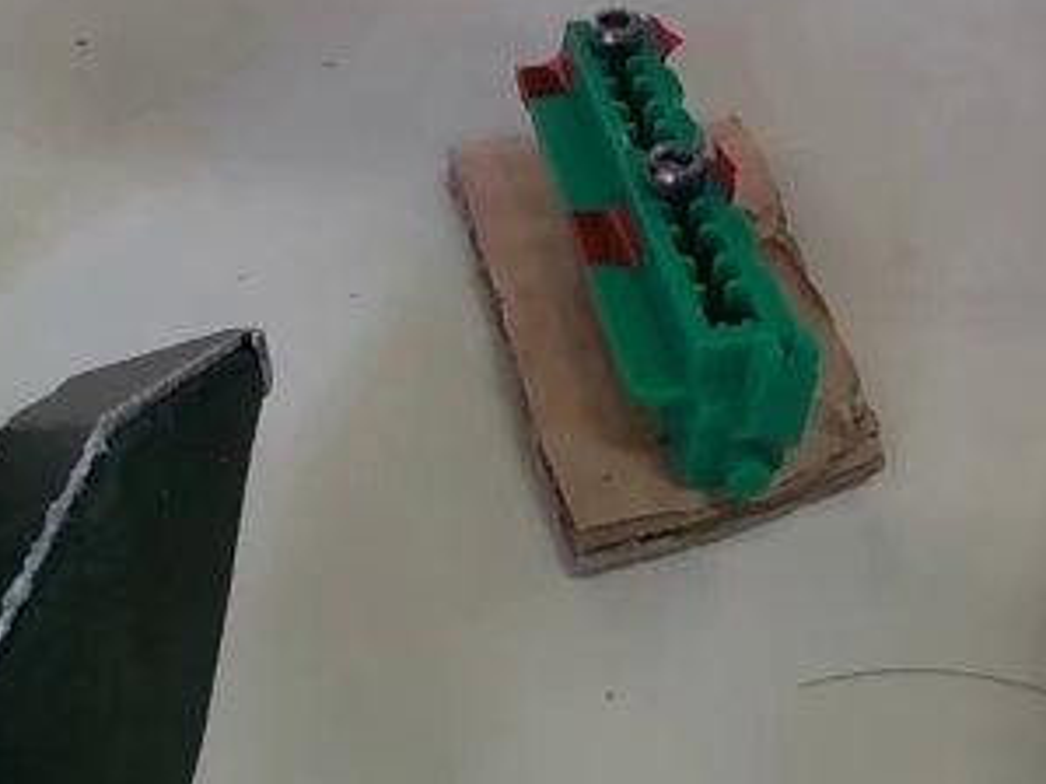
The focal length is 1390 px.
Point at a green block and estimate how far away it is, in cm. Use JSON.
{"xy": [711, 348], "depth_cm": 10.1}
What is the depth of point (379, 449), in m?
0.112
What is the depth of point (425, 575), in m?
0.104
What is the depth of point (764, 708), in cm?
9.7
